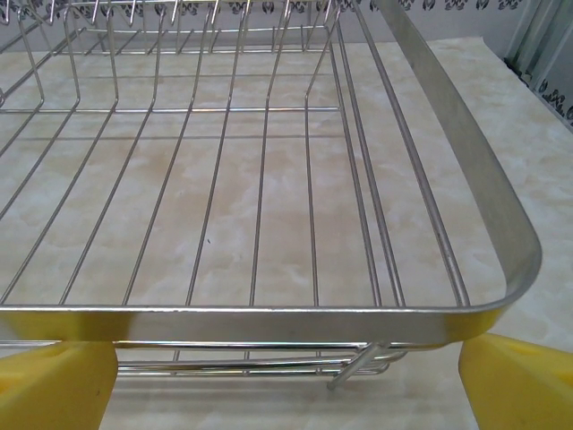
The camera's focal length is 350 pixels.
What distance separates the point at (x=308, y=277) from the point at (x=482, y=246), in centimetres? Approximately 11.0 centimetres
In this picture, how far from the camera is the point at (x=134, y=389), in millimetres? Approximately 162 millimetres
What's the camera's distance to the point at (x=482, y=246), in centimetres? Approximately 21.5 centimetres
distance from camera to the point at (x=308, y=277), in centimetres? Approximately 20.2 centimetres
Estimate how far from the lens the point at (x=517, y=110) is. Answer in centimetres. Approximately 31.6 centimetres
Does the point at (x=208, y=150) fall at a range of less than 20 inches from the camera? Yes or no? Yes
